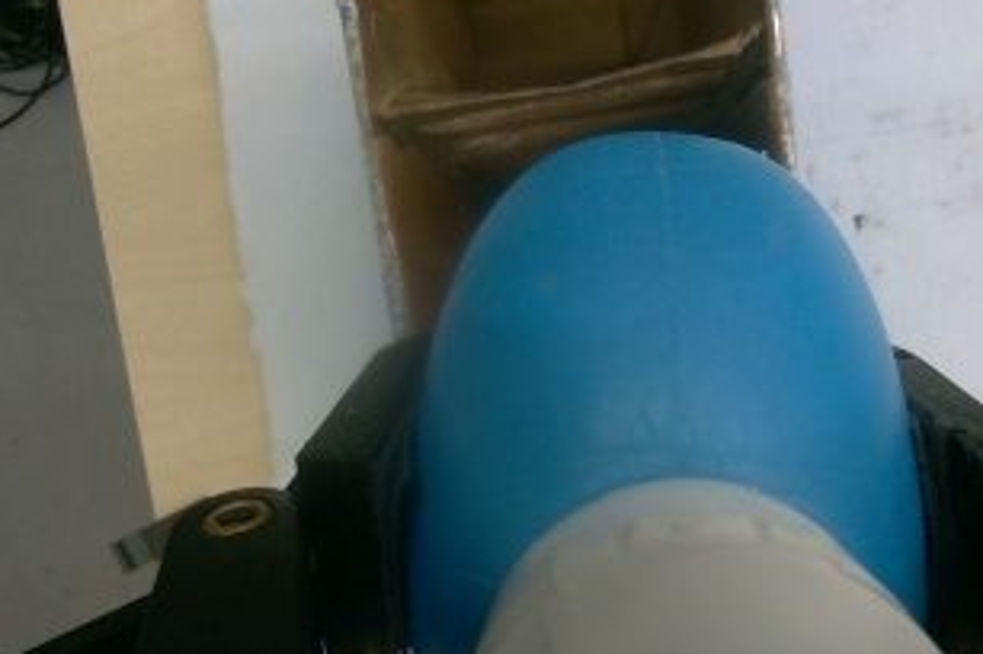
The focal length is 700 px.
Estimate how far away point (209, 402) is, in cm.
37.6
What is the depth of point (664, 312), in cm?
7.6
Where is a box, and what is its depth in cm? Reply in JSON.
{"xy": [526, 52], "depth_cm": 32.8}
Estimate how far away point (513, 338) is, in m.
0.079
